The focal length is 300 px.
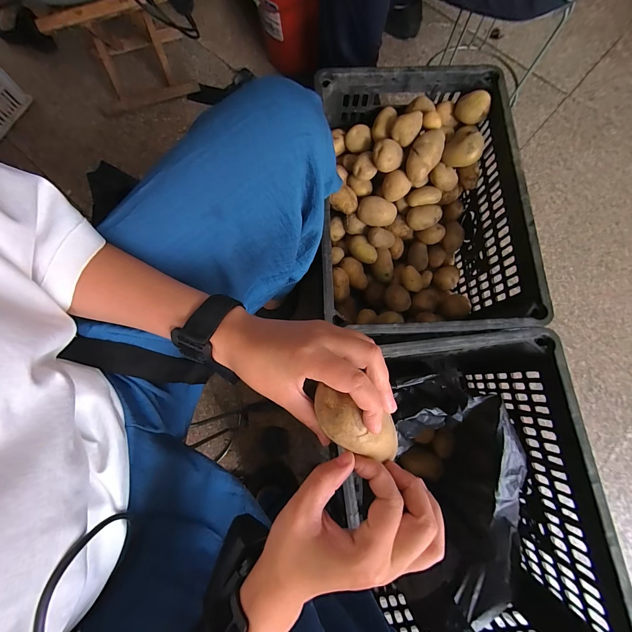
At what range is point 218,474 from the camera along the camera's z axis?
0.352 m

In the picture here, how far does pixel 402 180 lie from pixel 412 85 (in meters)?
0.170

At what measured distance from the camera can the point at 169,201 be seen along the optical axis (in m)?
0.282

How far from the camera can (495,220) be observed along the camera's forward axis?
0.556m

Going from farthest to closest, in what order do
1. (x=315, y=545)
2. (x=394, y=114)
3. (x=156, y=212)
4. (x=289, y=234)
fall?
(x=394, y=114), (x=289, y=234), (x=156, y=212), (x=315, y=545)

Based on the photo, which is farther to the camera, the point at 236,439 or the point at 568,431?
the point at 236,439

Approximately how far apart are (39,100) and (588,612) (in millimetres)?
1593

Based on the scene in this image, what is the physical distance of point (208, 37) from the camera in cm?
87.6

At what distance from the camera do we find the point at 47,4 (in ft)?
2.004

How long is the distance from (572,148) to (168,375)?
114.3 cm

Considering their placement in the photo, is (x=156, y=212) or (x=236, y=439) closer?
(x=156, y=212)

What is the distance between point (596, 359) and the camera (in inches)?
28.24

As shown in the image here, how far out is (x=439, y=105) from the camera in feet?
1.940

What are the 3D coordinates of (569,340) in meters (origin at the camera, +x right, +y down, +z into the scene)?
(0.613, 0.058, 0.729)

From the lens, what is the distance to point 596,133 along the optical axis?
2.763 feet

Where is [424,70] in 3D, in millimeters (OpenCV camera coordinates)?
(194, -439, 541)

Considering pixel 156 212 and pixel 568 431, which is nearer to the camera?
pixel 156 212

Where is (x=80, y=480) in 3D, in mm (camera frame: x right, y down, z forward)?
(-172, 120, 220)

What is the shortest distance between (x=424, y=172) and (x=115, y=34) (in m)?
0.897

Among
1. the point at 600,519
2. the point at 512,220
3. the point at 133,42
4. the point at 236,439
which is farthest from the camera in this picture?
the point at 133,42

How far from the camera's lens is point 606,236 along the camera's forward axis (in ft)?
2.578

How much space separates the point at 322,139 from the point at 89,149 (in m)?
0.879

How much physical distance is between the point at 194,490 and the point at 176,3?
1130mm
